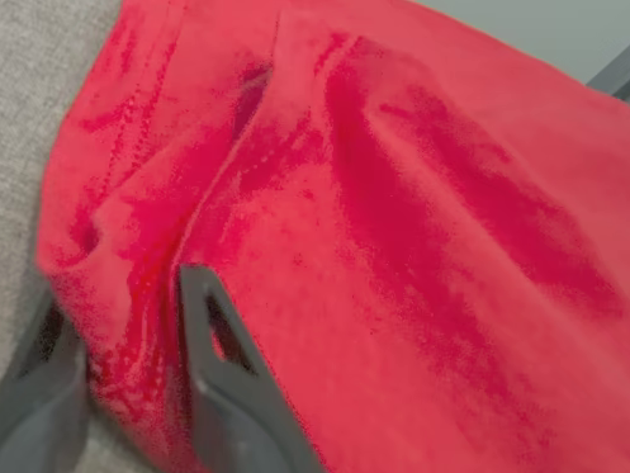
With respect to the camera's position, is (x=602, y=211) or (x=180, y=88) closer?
(x=180, y=88)

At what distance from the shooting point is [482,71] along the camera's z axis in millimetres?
212

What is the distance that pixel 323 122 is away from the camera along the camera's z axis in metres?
0.142

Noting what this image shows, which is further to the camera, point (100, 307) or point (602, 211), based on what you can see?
point (602, 211)

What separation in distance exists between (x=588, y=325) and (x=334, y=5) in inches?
4.32

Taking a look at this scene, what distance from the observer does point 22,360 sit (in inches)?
2.92

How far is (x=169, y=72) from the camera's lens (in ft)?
0.455

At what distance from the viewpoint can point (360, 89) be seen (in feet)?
0.478

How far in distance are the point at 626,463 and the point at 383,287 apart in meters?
0.048

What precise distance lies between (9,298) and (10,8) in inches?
3.13

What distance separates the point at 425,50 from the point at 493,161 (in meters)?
0.068

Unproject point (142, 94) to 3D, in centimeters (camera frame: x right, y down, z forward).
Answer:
(-3.6, -3.0, 12.9)

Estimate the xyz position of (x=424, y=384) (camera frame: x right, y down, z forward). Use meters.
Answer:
(0.018, 0.025, 0.117)

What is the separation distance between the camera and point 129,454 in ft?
0.288

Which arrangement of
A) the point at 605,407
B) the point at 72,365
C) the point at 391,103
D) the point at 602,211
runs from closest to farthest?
the point at 72,365
the point at 605,407
the point at 391,103
the point at 602,211

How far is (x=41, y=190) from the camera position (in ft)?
0.349

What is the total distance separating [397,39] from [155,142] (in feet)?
0.340

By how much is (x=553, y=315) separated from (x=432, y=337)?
0.025 metres

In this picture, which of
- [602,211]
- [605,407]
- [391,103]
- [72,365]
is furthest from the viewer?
[602,211]

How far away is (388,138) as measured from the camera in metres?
0.138

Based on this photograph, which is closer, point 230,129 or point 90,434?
point 90,434

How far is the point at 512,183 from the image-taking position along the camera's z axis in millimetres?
150

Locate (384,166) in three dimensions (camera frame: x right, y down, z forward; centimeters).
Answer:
(1.4, -1.4, 13.6)
